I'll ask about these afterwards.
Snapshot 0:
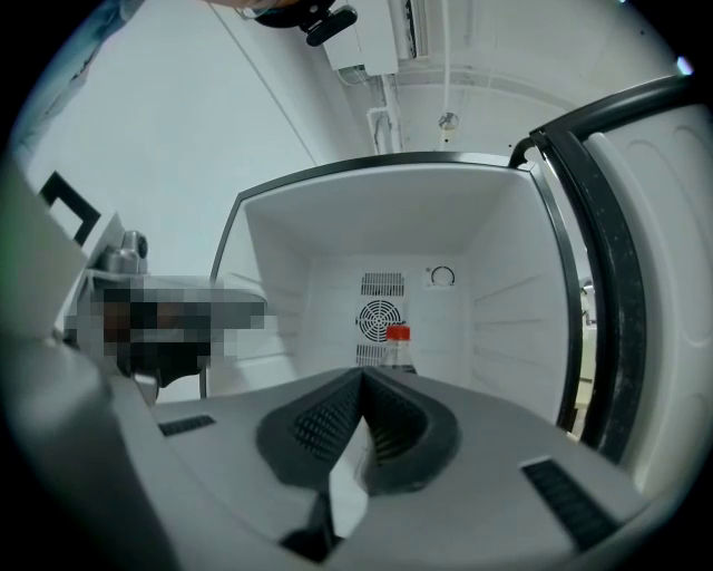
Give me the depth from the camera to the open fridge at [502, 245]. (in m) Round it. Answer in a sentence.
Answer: From the lens, the open fridge at [502, 245] is about 0.17 meters away.
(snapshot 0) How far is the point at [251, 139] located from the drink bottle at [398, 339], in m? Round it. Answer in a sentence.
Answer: As the crow flies, the point at [251, 139] to the drink bottle at [398, 339] is 1.00 meters.
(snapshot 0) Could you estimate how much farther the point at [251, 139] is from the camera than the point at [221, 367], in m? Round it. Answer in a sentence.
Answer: The point at [251, 139] is more remote from the camera than the point at [221, 367] by 0.38 meters.
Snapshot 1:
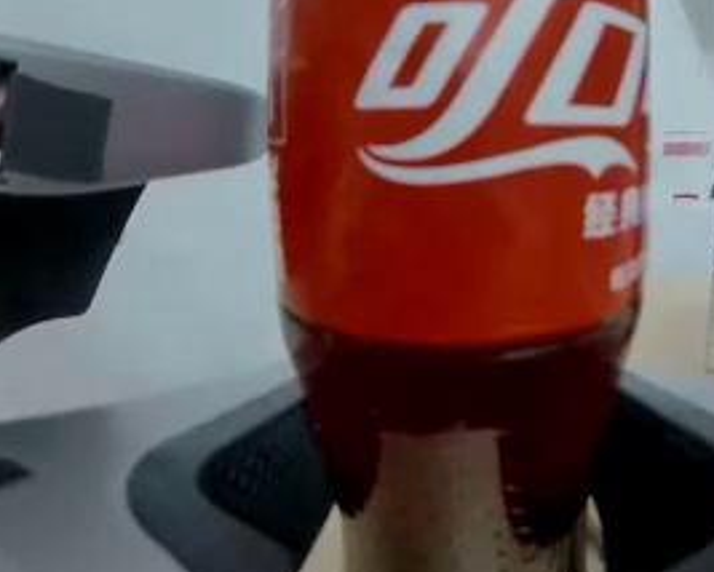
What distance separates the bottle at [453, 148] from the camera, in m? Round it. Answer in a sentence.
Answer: From where the picture was taken, the bottle at [453, 148] is about 0.05 meters away.
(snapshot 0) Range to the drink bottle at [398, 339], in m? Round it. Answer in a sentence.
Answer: The camera depth at the drink bottle at [398, 339] is 0.19 meters.
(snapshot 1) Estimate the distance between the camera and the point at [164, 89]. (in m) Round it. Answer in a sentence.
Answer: From the lens, the point at [164, 89] is about 0.09 meters away.
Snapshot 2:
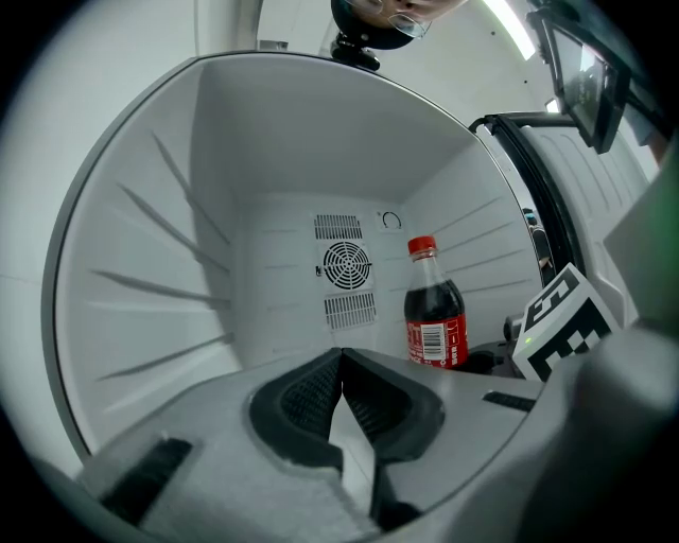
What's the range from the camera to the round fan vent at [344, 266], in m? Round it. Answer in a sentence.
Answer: The depth of the round fan vent at [344, 266] is 0.27 meters.
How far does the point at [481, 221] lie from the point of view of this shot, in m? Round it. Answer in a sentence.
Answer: The camera depth at the point at [481, 221] is 0.20 meters.
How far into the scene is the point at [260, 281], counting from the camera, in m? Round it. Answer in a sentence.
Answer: The distance from the camera to the point at [260, 281] is 0.22 meters.
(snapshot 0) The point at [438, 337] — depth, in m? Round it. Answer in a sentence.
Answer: The point at [438, 337] appears at a camera distance of 0.29 meters.
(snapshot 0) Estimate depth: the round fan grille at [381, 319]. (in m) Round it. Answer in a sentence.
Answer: Relative to the camera, the round fan grille at [381, 319] sits at a depth of 0.33 meters.
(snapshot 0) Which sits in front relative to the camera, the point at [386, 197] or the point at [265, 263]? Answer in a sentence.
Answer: Depth-wise, of the point at [386, 197] and the point at [265, 263], the nearer is the point at [386, 197].
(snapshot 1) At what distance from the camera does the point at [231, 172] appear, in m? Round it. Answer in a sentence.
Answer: The estimated depth of the point at [231, 172] from the camera is 0.37 meters.
